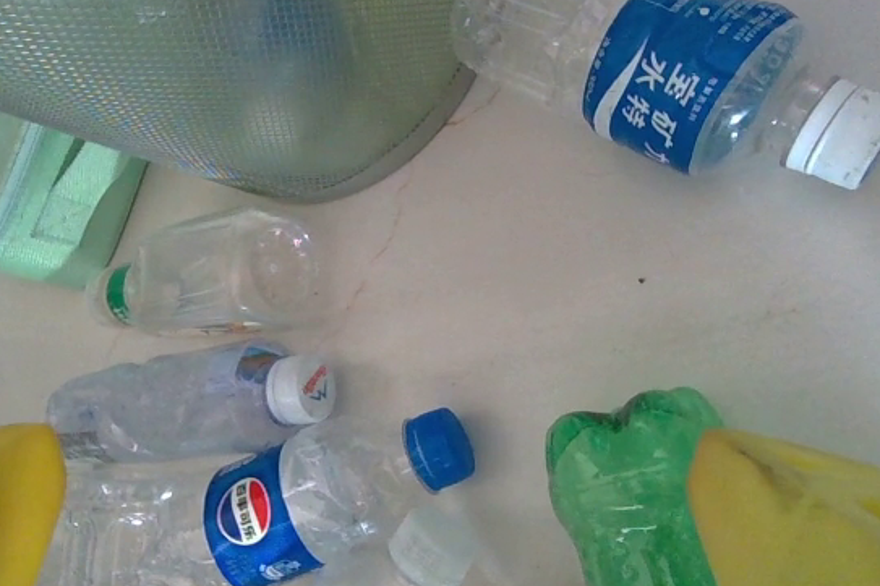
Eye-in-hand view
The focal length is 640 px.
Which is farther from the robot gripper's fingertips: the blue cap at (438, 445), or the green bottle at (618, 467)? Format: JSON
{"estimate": "blue cap"}

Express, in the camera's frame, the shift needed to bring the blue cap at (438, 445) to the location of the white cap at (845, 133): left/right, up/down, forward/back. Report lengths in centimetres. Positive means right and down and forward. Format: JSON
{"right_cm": 11.8, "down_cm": -11.6, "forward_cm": -6.1}

